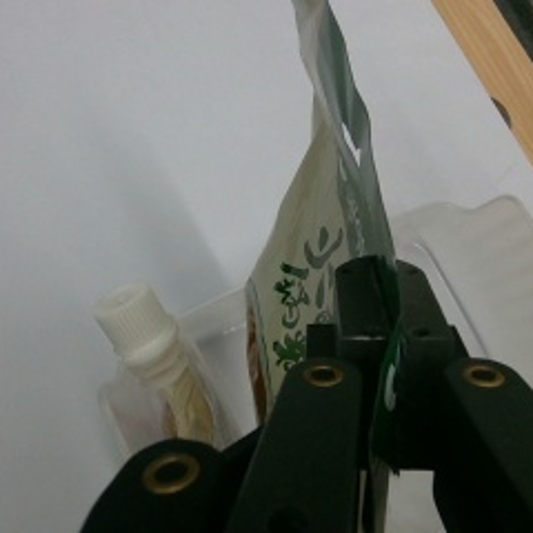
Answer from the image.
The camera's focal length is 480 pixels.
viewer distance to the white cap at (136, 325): 13.2 cm.
